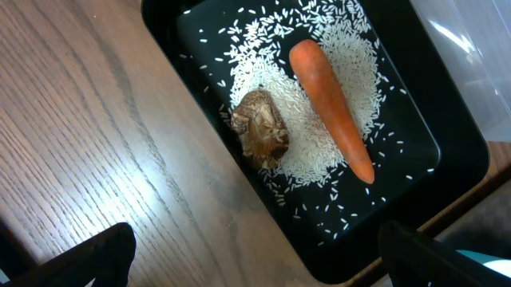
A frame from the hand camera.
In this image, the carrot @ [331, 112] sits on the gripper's right.
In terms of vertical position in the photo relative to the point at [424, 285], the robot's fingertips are further up.
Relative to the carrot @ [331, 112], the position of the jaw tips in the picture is lower.
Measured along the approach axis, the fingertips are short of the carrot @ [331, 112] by 13.6 cm.
